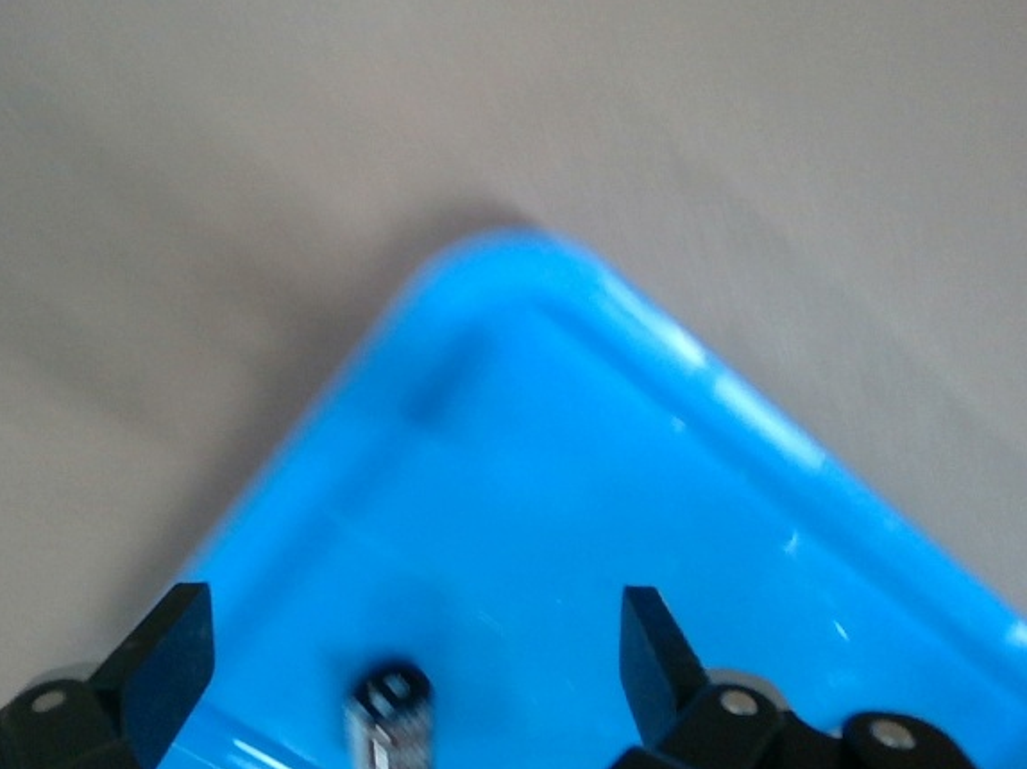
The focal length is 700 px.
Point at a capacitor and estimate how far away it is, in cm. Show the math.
Position in the image: (389, 703)
Edges: (347, 722), (432, 722)
Span in the image = 432 - 347 = 85 px
Physical span ≈ 2.8 cm
Depth = focal length × physical span / span in the image = 700 × 2.8 / 85 = 23.1 cm
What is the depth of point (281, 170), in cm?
19.9
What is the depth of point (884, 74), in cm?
19.4
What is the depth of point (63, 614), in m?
0.243
